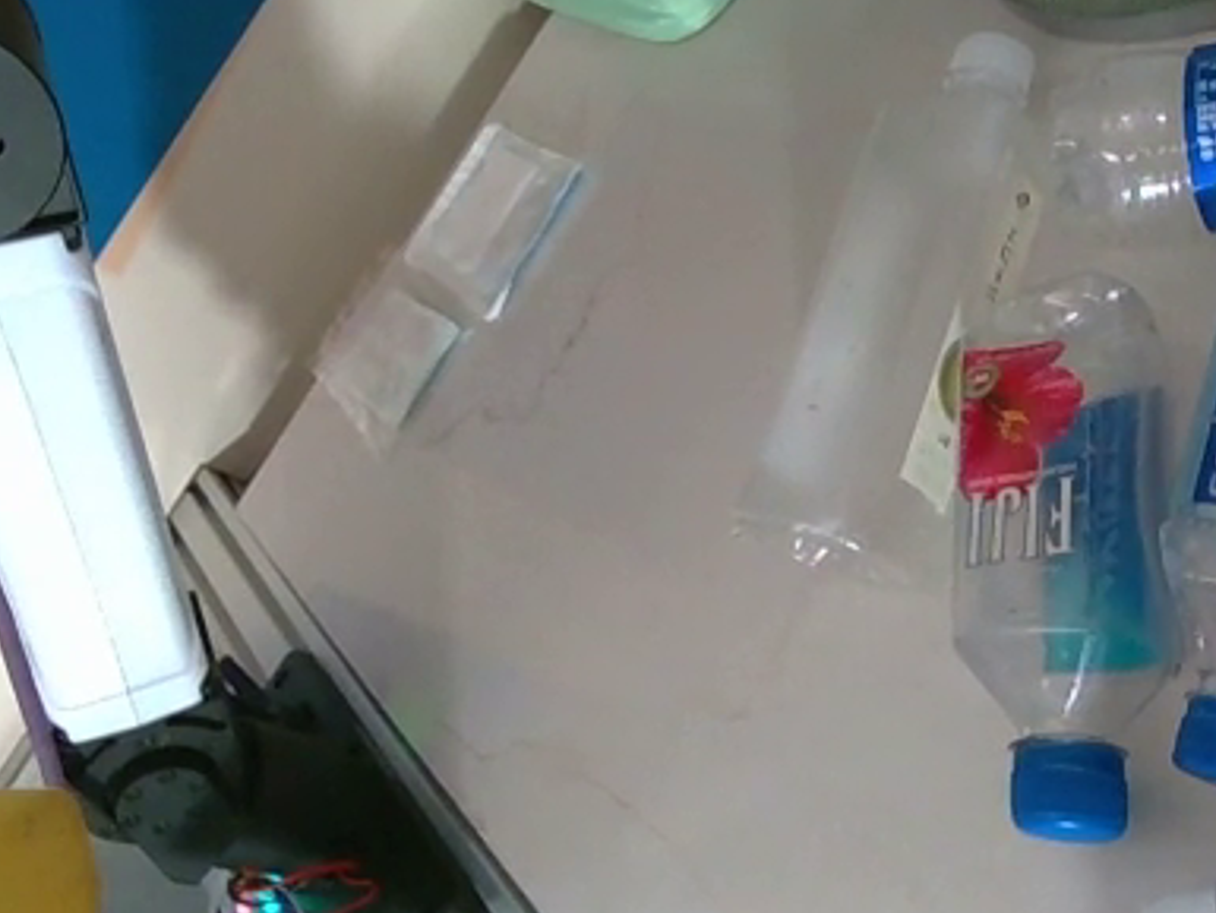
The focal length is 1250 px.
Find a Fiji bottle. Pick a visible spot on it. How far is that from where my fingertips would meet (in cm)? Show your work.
Where the fingertips would meet: pixel (687, 854), depth ≈ 9.4 cm
Fiji bottle: pixel (1056, 554), depth ≈ 34.0 cm
Forward = object depth - fingertip depth = 34.0 - 9.4 = 24.6 cm
Right of the fingertips ≈ 10.5 cm
Down from the fingertips ≈ 0.6 cm
Distance = √(forward² + right² + down²) = √(24.6² + 10.5² + 0.6²) = 26.8 cm
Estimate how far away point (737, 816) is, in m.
0.433
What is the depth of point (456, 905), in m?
0.492
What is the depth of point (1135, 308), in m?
0.376
